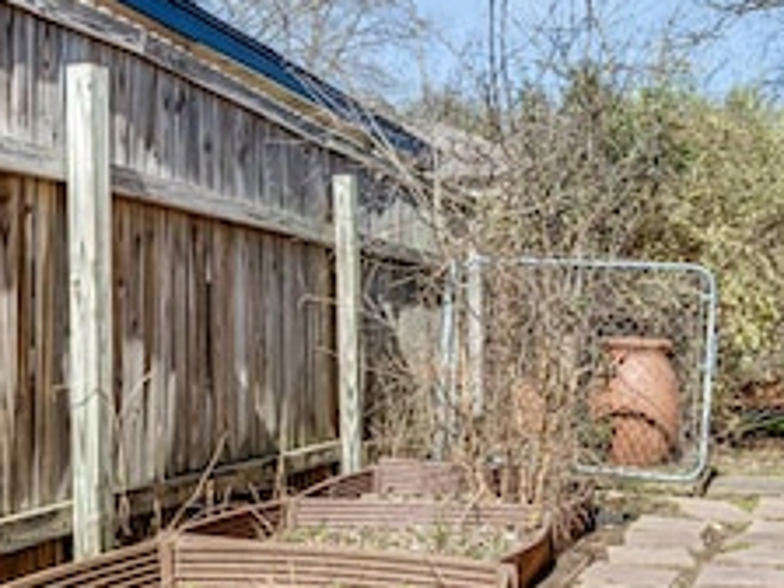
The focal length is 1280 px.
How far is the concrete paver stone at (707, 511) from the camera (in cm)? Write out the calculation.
Endpoints: (676, 508), (749, 515)
Actual size ≈ 33.7 cm
Size in the image = sqrt((749 - 676)^2 + (515 - 508)^2) = 73 px
Distance from the camera = focal length * actual size / size in the image = 1280 * 33.7 / 73 = 590.9 cm
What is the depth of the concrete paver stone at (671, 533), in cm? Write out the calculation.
Endpoints: (626, 529), (703, 536)
Actual size ≈ 31.3 cm
Size in the image = sqrt((703 - 626)^2 + (536 - 529)^2) = 77 px
Distance from the camera = focal length * actual size / size in the image = 1280 * 31.3 / 77 = 520.3 cm
